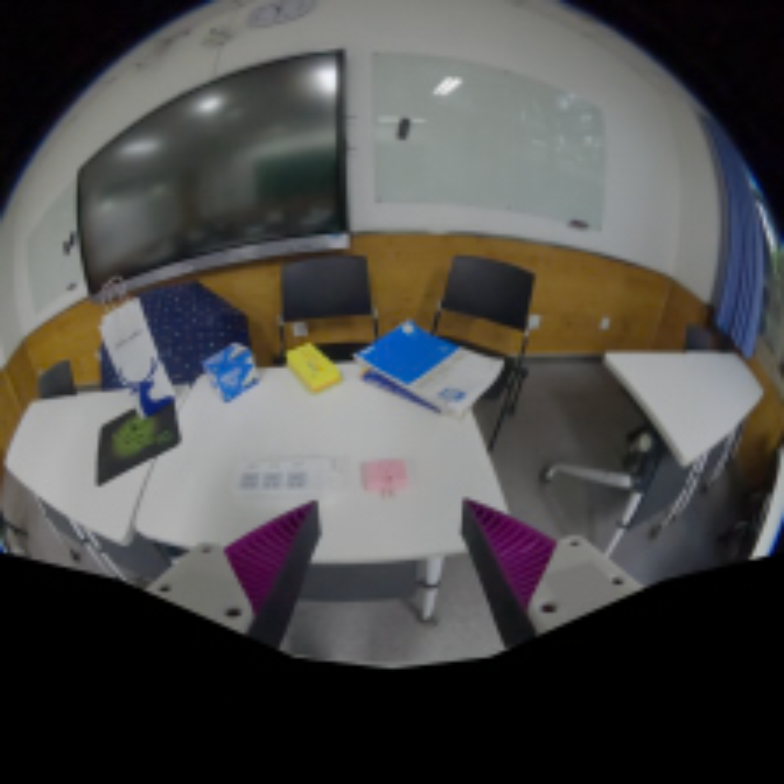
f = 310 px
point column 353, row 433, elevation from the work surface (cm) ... 0.0
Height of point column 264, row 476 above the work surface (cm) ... 2.9
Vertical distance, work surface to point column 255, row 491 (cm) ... 2.9
